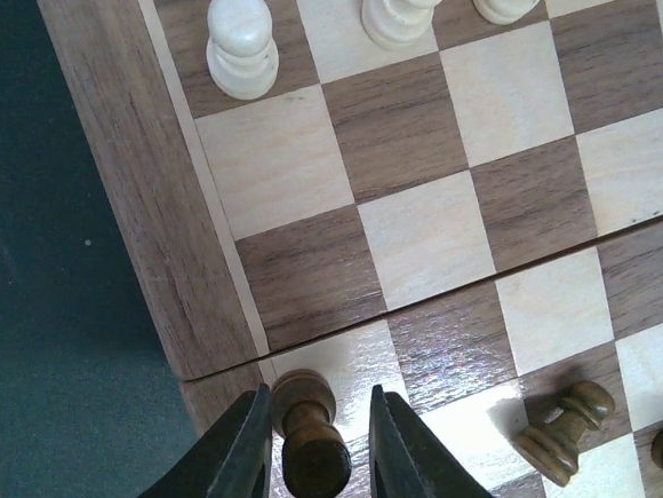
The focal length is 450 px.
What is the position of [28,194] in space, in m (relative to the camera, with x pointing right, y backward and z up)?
(-0.083, -0.120, 0.015)

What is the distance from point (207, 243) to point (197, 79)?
0.037m

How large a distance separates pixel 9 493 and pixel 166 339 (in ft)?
0.253

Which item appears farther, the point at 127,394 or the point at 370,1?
the point at 127,394

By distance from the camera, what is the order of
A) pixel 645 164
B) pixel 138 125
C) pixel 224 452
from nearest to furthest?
pixel 224 452 → pixel 138 125 → pixel 645 164

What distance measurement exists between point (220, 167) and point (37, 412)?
0.091 meters

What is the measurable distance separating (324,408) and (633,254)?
0.095 m

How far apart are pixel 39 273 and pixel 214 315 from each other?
5.6 centimetres

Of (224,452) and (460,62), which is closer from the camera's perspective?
(224,452)

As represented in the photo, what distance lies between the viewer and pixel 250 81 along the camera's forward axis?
9.6 centimetres

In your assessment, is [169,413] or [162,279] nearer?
[162,279]

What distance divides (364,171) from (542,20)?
0.060 meters

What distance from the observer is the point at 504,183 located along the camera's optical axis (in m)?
0.116

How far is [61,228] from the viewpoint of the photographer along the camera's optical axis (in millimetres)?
122

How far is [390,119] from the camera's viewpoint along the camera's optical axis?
0.110 meters

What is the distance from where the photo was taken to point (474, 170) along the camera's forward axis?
115 millimetres

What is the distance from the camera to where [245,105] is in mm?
104

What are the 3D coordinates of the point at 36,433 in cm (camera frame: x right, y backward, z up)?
(-8.6, -12.6, -5.4)

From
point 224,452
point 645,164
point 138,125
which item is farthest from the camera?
point 645,164

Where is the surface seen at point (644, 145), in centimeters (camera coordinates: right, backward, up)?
(8.4, -12.2, 2.8)

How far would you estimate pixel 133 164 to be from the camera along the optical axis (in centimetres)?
10.1

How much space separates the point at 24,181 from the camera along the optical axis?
119 millimetres

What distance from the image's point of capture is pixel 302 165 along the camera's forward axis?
10.7cm
